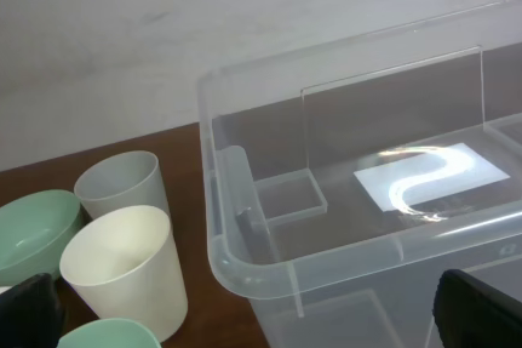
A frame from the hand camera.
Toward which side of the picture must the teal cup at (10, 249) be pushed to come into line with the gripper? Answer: right
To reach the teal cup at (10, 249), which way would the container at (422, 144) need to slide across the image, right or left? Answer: left
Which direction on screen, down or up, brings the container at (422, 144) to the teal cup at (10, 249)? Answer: down
